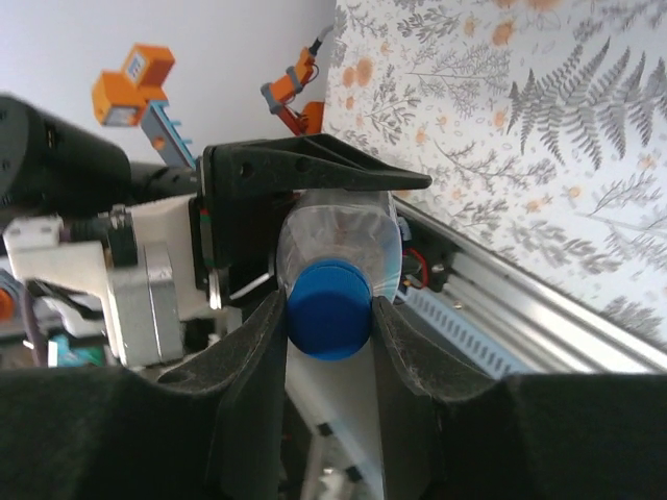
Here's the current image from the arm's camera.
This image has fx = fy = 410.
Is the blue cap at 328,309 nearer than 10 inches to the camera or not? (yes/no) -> yes
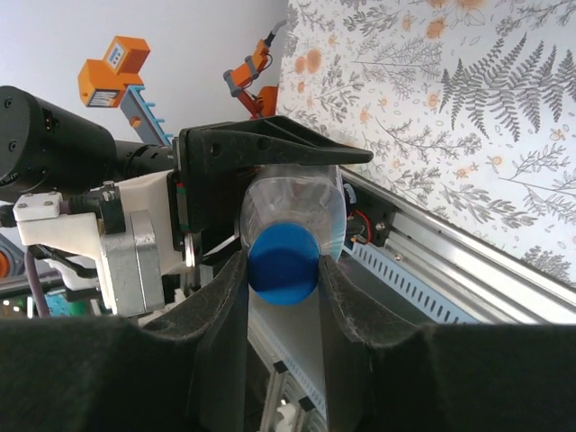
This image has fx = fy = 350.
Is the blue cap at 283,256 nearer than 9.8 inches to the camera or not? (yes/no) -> yes
